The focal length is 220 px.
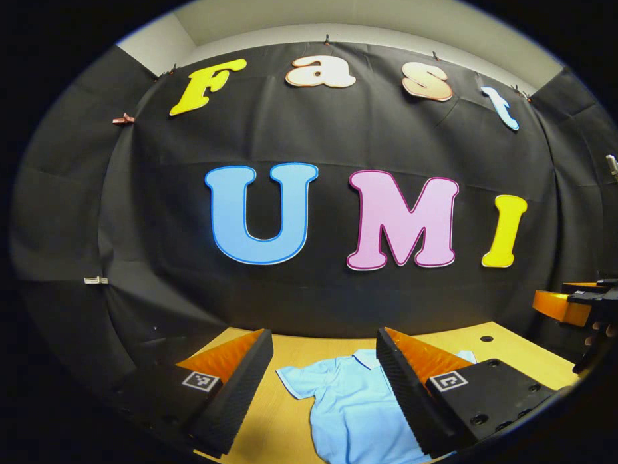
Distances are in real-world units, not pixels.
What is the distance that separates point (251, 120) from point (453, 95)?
73.5 centimetres

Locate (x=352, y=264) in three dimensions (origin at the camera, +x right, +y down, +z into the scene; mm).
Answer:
(119, 102, 578)

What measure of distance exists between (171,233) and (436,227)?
82.9cm

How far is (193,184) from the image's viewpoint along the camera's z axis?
59.0 cm

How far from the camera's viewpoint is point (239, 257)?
23.30 inches

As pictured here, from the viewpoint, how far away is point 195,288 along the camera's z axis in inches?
24.70

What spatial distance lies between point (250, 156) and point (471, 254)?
30.26 inches

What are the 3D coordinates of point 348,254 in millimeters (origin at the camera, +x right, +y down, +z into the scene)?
(106, 70, 579)

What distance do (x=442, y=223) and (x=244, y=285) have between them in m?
0.631

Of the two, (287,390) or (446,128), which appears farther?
(446,128)

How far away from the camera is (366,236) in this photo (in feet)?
1.858

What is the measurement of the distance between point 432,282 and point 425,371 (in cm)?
60.9

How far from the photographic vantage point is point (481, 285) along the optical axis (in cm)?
55.7

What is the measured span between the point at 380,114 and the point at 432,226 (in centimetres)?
41.9

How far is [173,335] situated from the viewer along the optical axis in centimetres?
59.7

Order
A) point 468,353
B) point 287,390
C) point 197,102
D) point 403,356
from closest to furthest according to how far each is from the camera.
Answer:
1. point 403,356
2. point 287,390
3. point 468,353
4. point 197,102

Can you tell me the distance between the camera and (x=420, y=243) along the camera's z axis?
55.8 centimetres

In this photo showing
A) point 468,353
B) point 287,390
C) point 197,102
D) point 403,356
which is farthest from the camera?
point 197,102

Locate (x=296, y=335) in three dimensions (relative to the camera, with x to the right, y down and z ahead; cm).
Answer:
(-5.3, 41.1, 68.1)

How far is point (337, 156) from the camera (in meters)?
0.562

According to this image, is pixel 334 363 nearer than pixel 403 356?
No

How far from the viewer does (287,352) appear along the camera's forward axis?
572 mm
